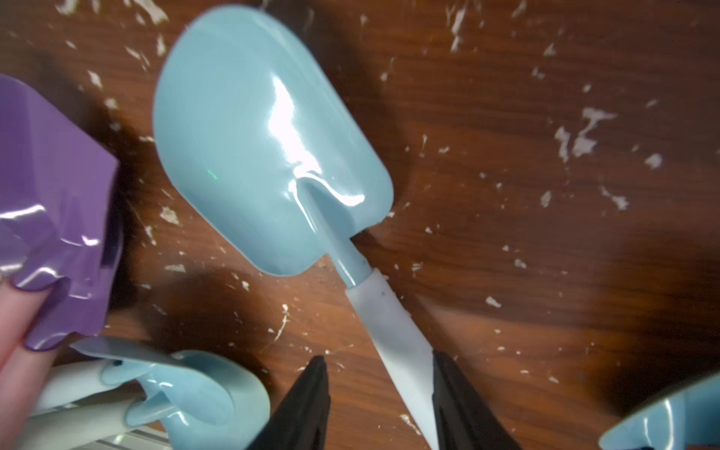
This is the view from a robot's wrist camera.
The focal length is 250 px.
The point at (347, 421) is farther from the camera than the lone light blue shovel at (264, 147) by 5.3 cm.
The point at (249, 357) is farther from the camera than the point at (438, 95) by 5.4 cm.
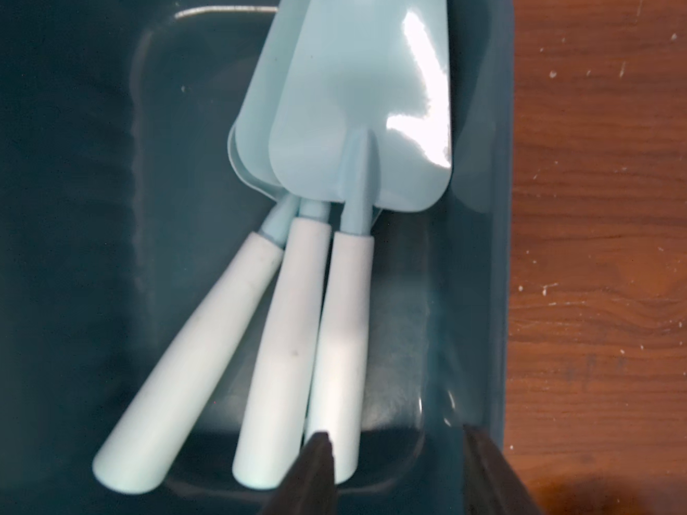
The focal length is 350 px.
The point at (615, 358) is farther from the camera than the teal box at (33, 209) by 3.8 cm.
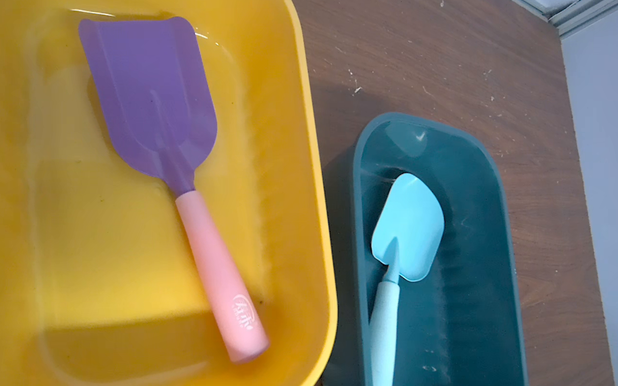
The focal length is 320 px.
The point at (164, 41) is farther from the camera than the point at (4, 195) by 5.6 cm.
